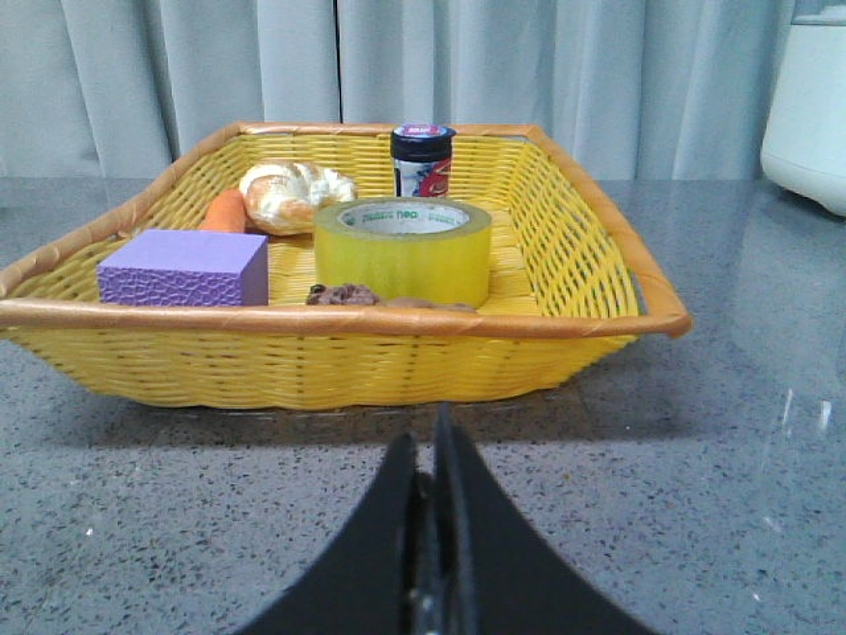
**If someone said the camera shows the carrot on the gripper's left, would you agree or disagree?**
agree

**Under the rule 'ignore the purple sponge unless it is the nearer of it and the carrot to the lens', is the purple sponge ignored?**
no

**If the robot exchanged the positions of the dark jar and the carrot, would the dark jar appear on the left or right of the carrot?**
left

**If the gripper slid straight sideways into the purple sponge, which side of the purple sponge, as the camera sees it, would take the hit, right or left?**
right

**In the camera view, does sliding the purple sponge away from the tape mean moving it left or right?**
left

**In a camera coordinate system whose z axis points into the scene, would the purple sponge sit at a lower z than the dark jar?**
yes

